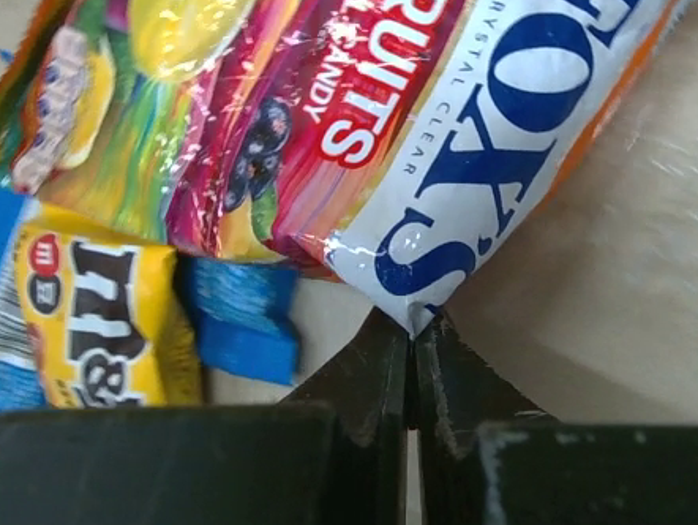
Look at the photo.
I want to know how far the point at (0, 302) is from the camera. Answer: 19.9 centimeters
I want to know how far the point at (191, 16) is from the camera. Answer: 12.8 centimeters
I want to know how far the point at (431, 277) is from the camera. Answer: 10.7 centimeters
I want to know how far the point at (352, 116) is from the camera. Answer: 11.4 centimeters
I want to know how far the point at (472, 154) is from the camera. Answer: 10.6 centimeters
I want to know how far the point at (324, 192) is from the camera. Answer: 11.5 centimeters
